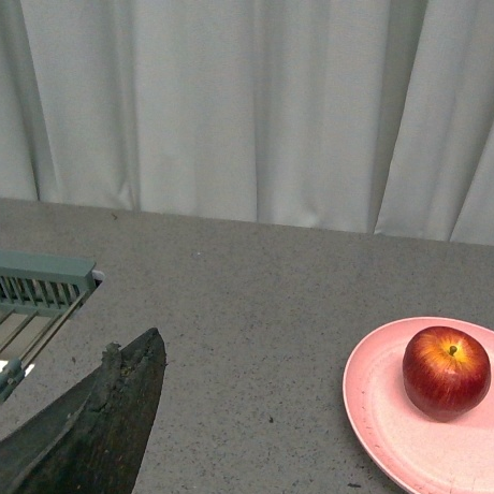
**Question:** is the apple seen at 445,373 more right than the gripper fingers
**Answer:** yes

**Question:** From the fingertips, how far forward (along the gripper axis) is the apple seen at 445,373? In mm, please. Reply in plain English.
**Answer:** The fingertips would come level with the apple seen at 445,373 after a forward move of 196 millimetres.

